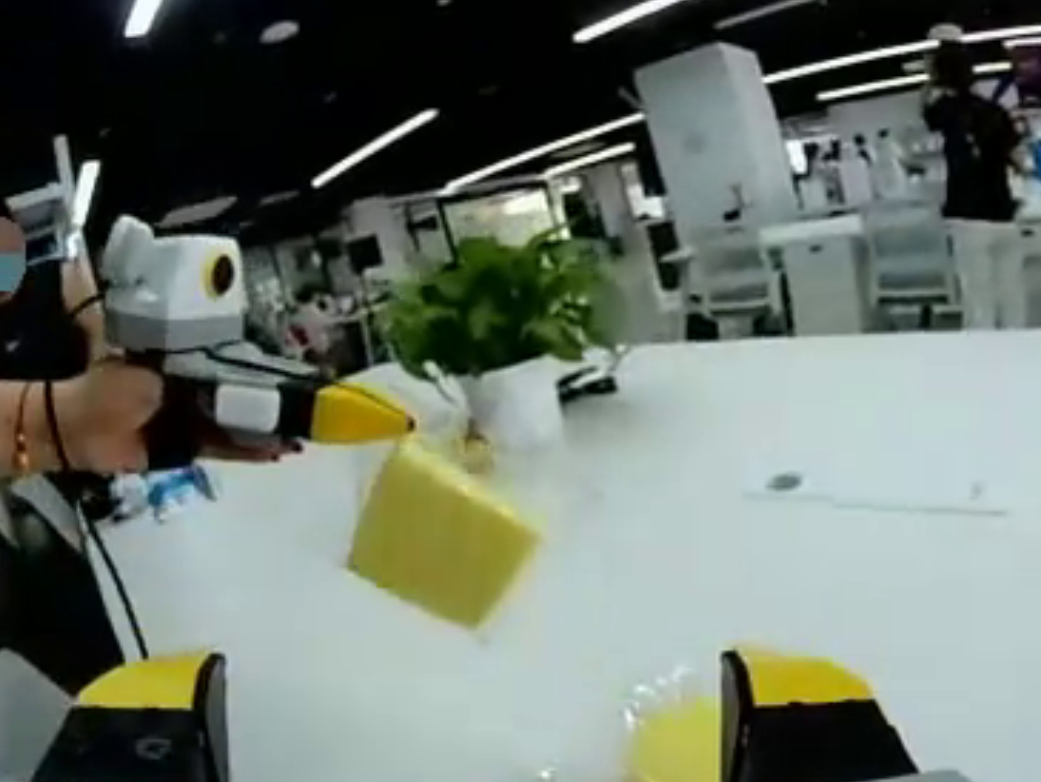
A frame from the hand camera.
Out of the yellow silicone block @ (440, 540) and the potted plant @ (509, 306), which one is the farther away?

potted plant

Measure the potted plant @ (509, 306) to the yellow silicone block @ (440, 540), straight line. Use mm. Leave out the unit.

600

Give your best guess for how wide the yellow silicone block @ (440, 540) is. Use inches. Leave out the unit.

3.4

